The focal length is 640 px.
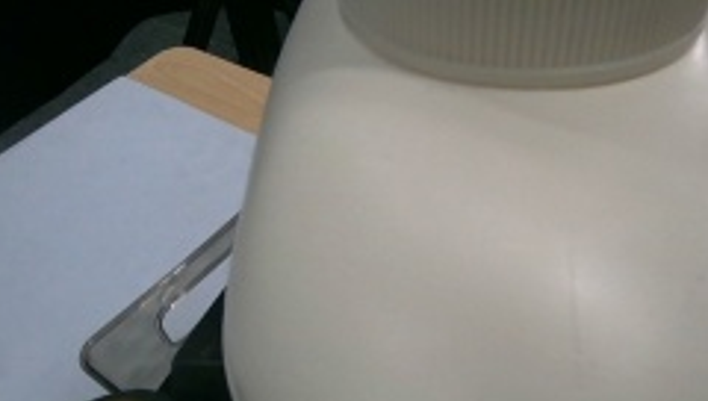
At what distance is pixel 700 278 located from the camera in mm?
58

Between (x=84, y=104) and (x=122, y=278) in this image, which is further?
(x=84, y=104)

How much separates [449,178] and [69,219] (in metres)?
0.429

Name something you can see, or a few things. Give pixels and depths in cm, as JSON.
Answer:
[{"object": "cream bottle", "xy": [538, 346], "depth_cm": 5.6}]

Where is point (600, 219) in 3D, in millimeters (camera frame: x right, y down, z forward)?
(24, 2, 60)

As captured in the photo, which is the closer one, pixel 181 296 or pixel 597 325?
pixel 597 325

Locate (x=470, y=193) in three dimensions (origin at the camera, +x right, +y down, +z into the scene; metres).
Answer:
(0.012, -0.001, 0.063)

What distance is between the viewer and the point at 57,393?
0.353 metres

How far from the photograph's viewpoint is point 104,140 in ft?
1.636

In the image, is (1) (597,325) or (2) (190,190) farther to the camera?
(2) (190,190)

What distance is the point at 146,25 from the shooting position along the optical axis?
1.710 m

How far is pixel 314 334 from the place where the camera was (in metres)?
0.063

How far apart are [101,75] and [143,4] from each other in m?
0.189

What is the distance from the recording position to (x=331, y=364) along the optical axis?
0.061m

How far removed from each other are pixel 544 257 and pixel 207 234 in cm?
38.1

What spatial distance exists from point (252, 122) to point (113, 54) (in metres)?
1.249

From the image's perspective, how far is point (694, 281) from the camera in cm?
5.8

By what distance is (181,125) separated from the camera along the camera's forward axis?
0.504 metres
